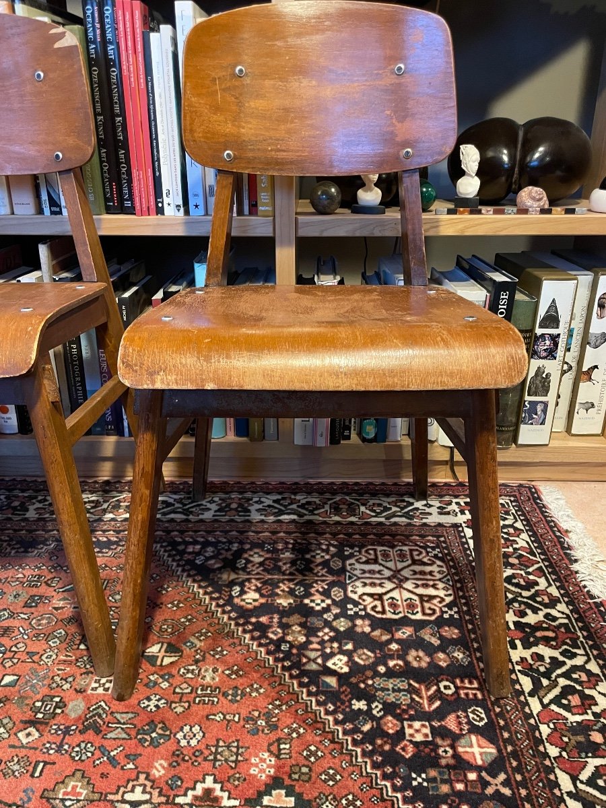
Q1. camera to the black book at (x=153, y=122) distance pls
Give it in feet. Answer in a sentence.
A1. The photo places the black book at (x=153, y=122) at a depth of 4.0 ft.

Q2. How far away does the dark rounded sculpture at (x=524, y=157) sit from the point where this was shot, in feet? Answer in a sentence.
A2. The z-distance from the camera to the dark rounded sculpture at (x=524, y=157) is 4.2 ft.

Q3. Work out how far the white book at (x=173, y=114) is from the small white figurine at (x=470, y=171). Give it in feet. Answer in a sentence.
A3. A string stretched from the white book at (x=173, y=114) to the small white figurine at (x=470, y=171) would measure 1.5 ft.

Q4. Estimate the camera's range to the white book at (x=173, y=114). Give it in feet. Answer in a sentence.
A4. From where the picture was taken, the white book at (x=173, y=114) is about 4.0 ft away.

